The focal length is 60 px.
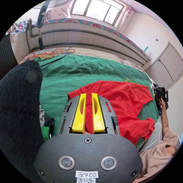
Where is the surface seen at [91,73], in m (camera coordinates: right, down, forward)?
(0.001, -0.149, 0.489)

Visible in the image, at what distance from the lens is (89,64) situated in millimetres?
503

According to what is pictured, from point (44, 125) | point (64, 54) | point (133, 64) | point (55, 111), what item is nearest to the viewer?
point (44, 125)

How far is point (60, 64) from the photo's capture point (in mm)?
415

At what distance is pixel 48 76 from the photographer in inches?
14.18

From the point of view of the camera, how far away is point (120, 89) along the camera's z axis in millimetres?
426

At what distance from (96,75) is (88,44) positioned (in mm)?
1168

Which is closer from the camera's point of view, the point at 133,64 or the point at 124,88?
the point at 124,88

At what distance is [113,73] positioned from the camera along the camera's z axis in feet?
1.87

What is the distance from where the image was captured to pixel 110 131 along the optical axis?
5.7 cm

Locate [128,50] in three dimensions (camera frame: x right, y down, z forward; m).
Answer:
(1.218, -1.357, 1.457)

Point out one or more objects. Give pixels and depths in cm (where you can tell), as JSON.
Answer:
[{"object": "window", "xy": [97, 7]}, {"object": "green bedspread", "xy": [76, 70], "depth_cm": 44.3}]

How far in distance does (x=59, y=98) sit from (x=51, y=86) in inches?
4.16

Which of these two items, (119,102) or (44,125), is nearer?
(44,125)

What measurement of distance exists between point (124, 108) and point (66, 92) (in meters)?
0.39

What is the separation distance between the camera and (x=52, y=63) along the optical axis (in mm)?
397

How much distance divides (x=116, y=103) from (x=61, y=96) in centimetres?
33.8

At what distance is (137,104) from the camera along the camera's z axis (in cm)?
42.5
